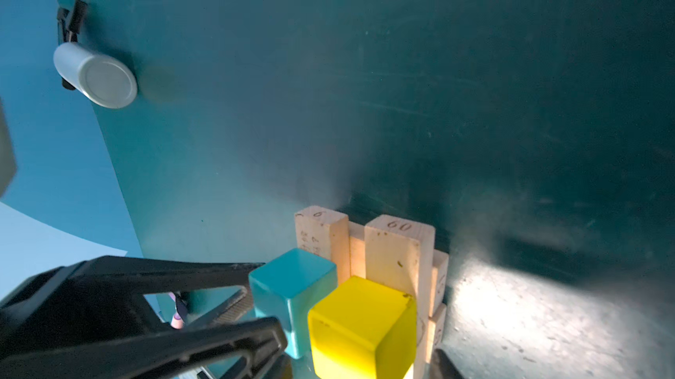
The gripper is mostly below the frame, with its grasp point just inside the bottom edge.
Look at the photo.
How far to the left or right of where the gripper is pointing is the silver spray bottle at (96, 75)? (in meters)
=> 0.250 m left
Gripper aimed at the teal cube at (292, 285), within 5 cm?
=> yes
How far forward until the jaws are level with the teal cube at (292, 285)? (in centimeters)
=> 2.6 cm
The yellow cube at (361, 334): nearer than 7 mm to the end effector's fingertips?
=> no
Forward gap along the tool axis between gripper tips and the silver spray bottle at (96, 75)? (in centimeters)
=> 23.2 cm
